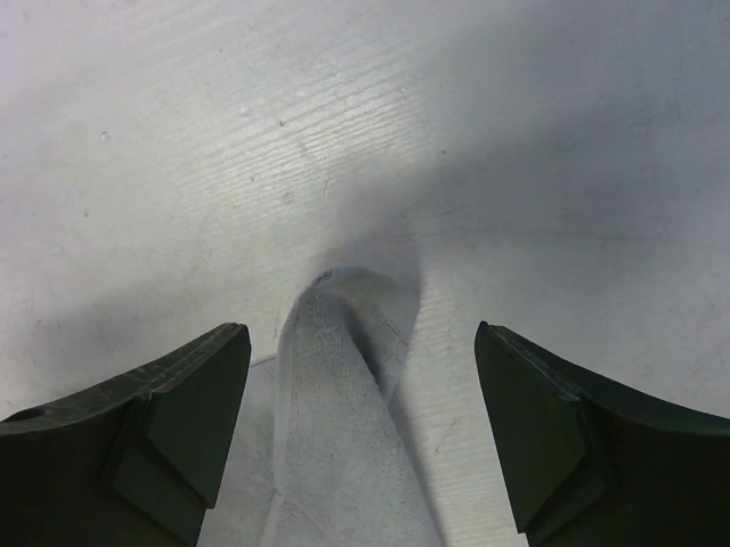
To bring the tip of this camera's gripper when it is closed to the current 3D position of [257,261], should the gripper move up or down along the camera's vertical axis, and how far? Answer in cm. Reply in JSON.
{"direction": "up", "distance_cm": 2.3}

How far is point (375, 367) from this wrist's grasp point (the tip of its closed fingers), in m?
0.057

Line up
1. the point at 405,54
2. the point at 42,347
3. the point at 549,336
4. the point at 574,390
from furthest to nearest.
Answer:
1. the point at 42,347
2. the point at 549,336
3. the point at 405,54
4. the point at 574,390

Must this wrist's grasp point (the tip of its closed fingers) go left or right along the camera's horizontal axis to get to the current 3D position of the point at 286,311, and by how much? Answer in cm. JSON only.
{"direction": "left", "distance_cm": 3.3}

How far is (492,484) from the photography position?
0.736 feet

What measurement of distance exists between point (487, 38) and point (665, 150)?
0.078 metres

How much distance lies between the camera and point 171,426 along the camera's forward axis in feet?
0.298

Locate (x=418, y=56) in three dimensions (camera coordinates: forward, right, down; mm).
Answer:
(167, 21, -81)

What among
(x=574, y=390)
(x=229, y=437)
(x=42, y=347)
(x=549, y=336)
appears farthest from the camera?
(x=42, y=347)

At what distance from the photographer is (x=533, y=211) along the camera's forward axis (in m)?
0.179

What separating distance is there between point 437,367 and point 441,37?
0.453 feet

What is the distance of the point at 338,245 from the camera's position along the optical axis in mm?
196

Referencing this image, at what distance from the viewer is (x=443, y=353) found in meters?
0.205

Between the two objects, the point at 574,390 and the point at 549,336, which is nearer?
the point at 574,390

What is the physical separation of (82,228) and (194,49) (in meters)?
0.101

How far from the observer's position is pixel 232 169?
192 mm

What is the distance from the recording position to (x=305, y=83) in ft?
0.579

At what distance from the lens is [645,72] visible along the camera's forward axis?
0.158 metres

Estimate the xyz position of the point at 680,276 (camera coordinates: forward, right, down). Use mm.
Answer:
(178, 127, 2)

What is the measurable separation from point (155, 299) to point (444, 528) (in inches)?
7.55

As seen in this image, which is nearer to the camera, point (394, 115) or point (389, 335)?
point (394, 115)

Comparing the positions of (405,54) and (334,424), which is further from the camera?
(334,424)

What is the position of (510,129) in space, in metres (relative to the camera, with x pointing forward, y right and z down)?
(0.170, 0.056, -0.054)

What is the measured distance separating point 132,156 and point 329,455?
16.2 centimetres

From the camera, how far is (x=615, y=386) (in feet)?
0.290

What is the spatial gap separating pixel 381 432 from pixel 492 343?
0.094 metres

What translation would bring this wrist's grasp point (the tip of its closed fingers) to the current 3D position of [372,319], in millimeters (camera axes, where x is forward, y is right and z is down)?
(42, 7, 2)
